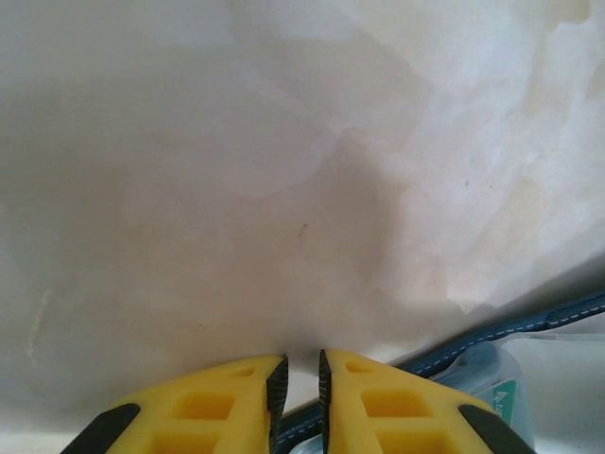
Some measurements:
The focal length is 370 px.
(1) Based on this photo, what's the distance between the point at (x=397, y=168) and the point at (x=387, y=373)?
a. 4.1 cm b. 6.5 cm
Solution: a. 4.1 cm
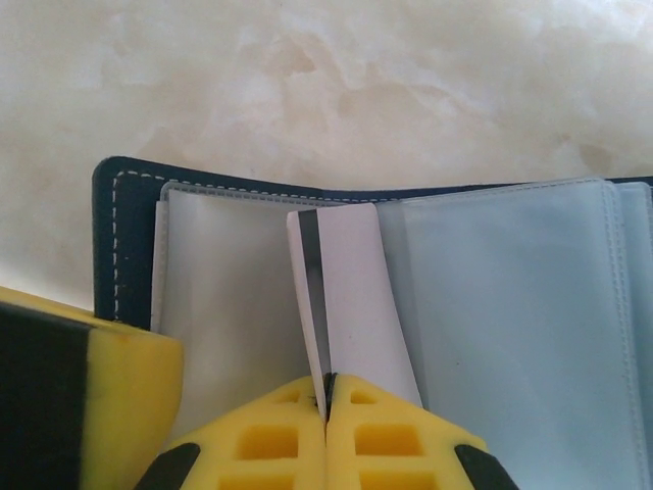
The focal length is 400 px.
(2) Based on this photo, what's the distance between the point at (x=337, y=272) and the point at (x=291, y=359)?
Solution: 3.1 cm
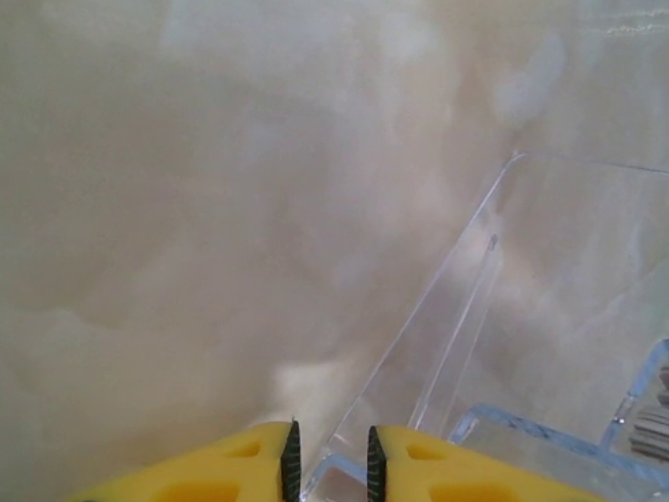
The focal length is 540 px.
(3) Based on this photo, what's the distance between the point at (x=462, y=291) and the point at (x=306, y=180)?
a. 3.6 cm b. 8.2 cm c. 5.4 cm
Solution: c. 5.4 cm
